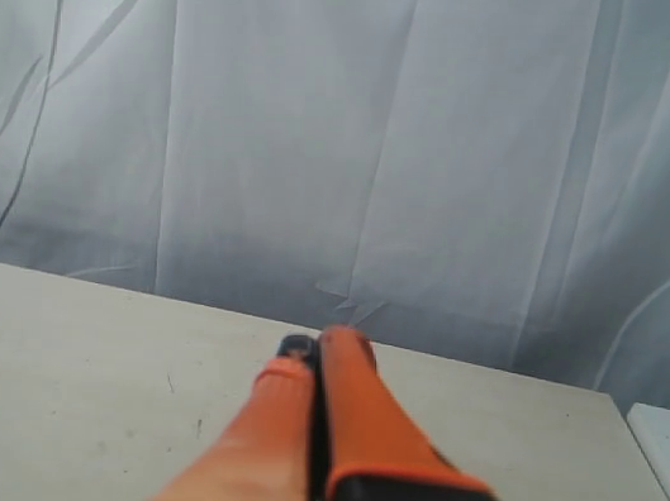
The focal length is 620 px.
Q: Looking at this photo, what's the depth of the white curtain at (427, 124)? Give it in metres.
A: 0.673 meters
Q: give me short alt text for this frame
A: Orange gripper over bare pale table
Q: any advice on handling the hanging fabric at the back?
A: Pinch it gently at a loose fold and avoid tugging, so it doesn't tear or come down.
Q: what depth is the spot at (5, 344) at
Give it in metres.
A: 0.600 meters
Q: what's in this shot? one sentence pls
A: An orange and black gripper points out over a pale, lightly marked tabletop, with a creased whitish-grey sheet hanging behind it.
